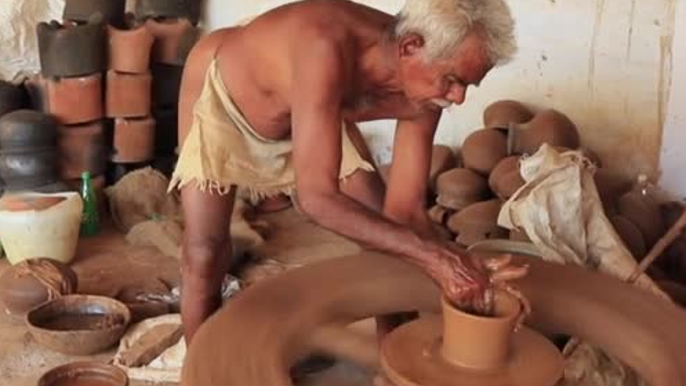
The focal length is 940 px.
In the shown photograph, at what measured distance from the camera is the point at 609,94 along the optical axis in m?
4.57

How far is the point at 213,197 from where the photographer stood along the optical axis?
2.85 m

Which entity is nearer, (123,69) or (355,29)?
(355,29)

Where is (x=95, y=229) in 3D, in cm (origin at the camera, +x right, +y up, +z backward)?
(-125, -19, -478)

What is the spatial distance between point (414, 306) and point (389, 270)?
0.11 m

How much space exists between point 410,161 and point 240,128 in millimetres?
518

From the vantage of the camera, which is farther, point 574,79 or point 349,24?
point 574,79

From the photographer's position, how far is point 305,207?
220 cm

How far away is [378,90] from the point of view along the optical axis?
2.43 metres

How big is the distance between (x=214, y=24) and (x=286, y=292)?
3590mm

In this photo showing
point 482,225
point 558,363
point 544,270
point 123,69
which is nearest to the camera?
point 558,363

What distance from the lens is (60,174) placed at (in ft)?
15.9

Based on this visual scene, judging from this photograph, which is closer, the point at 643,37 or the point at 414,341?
the point at 414,341

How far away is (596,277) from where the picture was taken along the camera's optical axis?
2.41 meters

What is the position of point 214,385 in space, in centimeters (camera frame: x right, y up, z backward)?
(-25, -38, -183)

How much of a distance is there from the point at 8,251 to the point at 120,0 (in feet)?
5.37

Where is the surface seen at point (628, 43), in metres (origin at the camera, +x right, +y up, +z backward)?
(1.37, 0.72, -4.46)

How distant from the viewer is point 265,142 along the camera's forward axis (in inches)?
111

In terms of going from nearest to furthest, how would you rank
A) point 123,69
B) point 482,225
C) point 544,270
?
point 544,270 < point 482,225 < point 123,69

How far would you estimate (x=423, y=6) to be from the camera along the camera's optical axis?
212 centimetres

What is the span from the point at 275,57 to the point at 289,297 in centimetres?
68

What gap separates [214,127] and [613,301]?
1.22m

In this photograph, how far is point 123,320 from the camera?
3.58 meters
